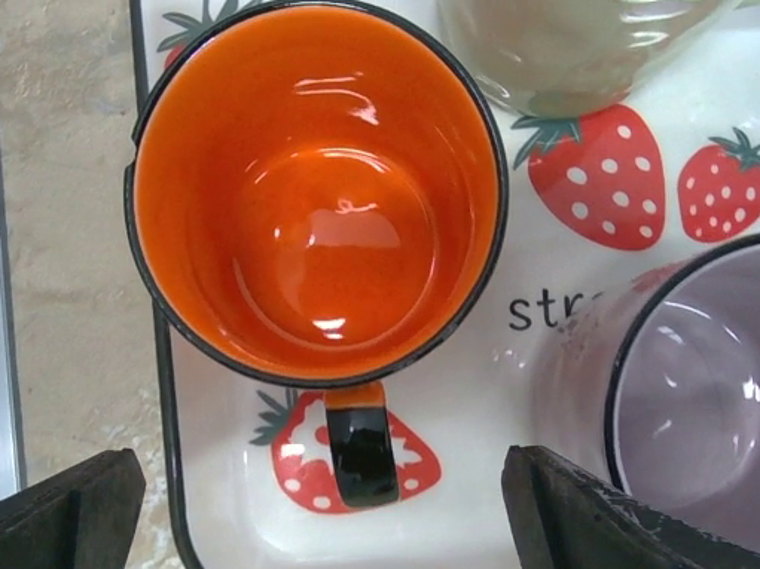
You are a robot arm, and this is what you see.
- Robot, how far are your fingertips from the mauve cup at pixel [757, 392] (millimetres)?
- Distance from the fingertips to the mauve cup at pixel [757, 392]: 165 mm.
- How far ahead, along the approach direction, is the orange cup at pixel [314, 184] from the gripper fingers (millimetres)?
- The forward offset of the orange cup at pixel [314, 184] from the gripper's fingertips along the gripper's pointing direction is 99 mm.
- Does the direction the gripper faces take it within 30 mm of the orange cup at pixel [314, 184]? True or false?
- True
